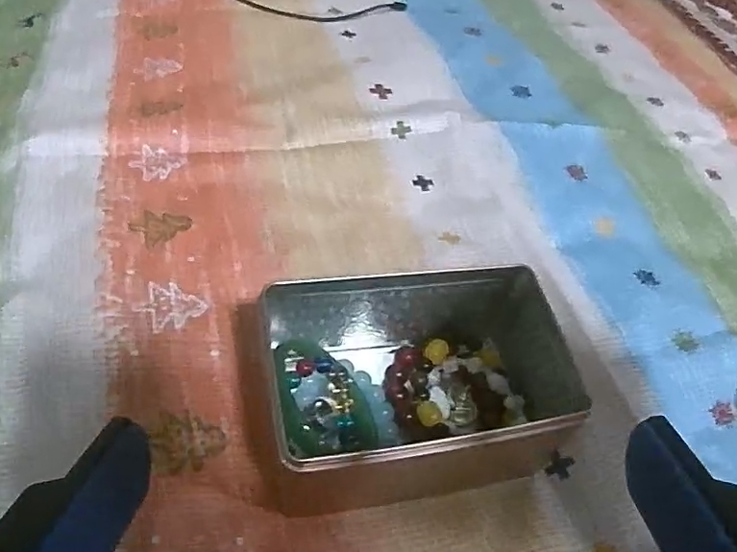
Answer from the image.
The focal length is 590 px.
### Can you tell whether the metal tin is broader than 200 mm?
no

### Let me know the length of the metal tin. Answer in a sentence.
The estimate for the length of the metal tin is 165 mm.

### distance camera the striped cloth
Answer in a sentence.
From where the picture was taken, the striped cloth is about 459 mm away.

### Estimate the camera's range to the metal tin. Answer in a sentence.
The picture puts the metal tin at a depth of 303 mm.

